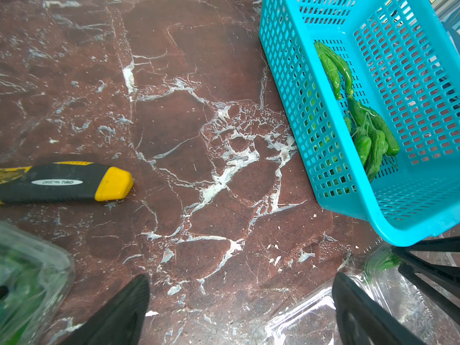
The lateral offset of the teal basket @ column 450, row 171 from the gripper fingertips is 30.8 centimetres to the right.
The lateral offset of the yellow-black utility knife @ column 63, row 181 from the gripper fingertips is 15.9 centimetres to the left.
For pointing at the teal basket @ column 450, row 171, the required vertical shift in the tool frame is down.
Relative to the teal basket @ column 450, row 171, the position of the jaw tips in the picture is lower.
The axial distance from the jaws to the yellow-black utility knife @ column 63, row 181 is 9.0 centimetres.
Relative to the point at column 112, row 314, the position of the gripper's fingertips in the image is higher.
